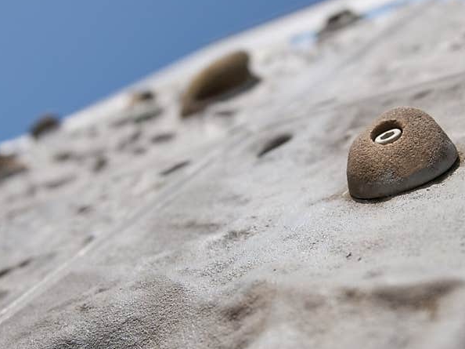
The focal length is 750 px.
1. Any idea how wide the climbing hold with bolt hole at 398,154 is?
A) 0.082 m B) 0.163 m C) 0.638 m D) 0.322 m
A) 0.082 m
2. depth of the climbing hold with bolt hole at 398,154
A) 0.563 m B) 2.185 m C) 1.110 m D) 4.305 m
A) 0.563 m
